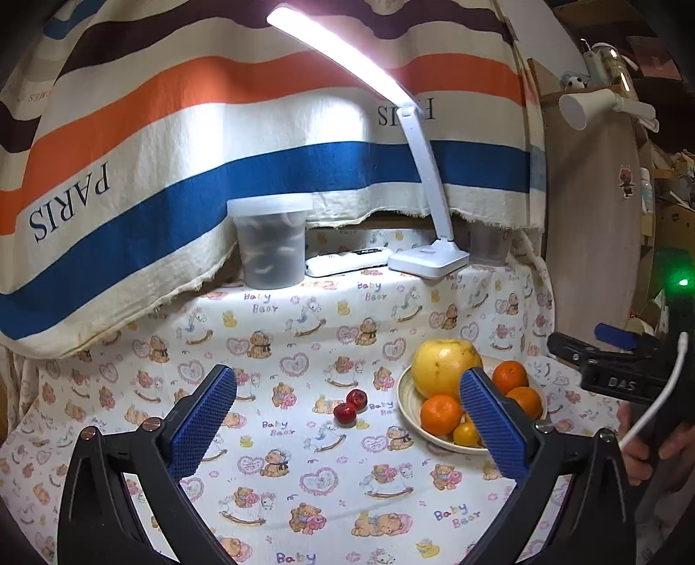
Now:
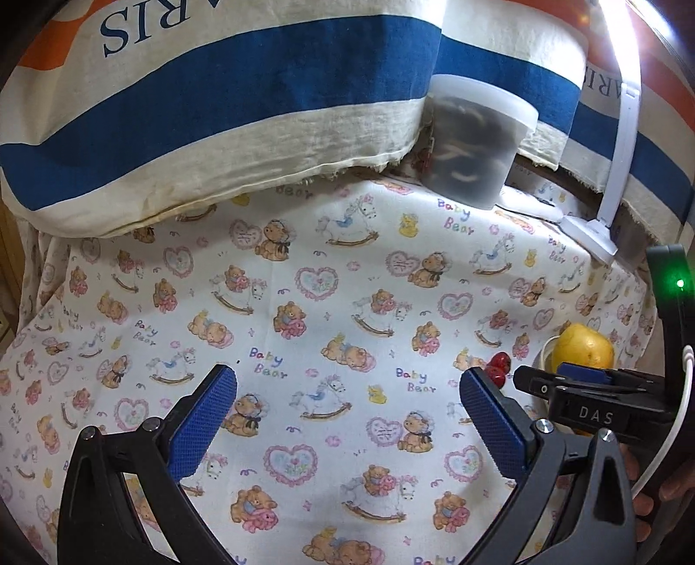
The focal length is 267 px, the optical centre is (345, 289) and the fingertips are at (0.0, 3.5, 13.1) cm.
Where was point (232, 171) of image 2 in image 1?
[117, 311]
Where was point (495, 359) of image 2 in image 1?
[349, 397]
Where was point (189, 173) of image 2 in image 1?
[97, 315]
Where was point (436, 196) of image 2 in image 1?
[246, 291]
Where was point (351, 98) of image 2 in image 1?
[161, 254]
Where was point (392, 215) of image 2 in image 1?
[216, 315]
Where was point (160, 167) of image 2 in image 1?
[82, 313]
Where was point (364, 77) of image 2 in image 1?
[164, 238]
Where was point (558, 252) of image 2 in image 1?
[374, 292]
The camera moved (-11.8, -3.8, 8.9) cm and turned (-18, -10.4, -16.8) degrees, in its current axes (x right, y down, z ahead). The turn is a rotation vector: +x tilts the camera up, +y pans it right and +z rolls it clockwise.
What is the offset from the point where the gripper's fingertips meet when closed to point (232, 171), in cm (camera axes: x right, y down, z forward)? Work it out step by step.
Same point in image 1: (117, 311)
Lens distortion: too large to triangulate
Estimated depth ~ 14.0 cm
Right of the camera ~ -6.9 cm
Down from the camera ~ -7.2 cm
Offset = (right, down, depth) - fingertips = (-6.9, -7.2, 14.0) - (0.0, 3.5, 13.1) = (-6.9, -10.7, 0.9) cm
Is that point where the fingertips would close? no
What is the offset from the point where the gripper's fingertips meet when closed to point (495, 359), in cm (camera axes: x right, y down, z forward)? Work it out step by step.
Same point in image 1: (349, 397)
Lens distortion: too large to triangulate
Estimated depth ~ 23.8 cm
Right of the camera ~ 15.5 cm
Down from the camera ~ 7.2 cm
Offset = (right, down, depth) - fingertips = (15.5, 7.2, 23.8) - (0.0, 3.5, 13.1) = (15.5, 3.7, 10.7) cm
Is that point where the fingertips would close? no
